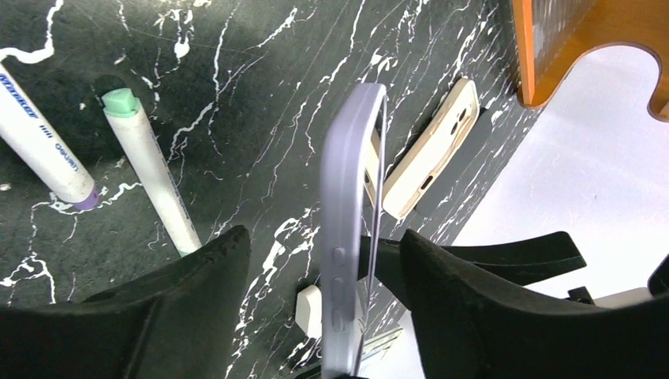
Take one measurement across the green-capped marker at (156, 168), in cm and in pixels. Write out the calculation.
True span ≈ 1.3 cm
Endpoints: (138, 178), (167, 163)
Span in pixels = √((167 − 138)² + (178 − 163)²) = 33 px
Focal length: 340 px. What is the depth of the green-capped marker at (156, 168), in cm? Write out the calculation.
Distance = focal length × true span ÷ span in pixels = 340 × 1.3 ÷ 33 = 13.4 cm
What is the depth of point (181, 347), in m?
0.080
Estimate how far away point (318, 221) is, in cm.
28.4
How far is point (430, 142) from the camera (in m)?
0.330
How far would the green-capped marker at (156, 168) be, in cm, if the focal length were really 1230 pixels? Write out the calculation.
Distance = focal length × true span ÷ span in pixels = 1230 × 1.3 ÷ 33 = 48.5 cm
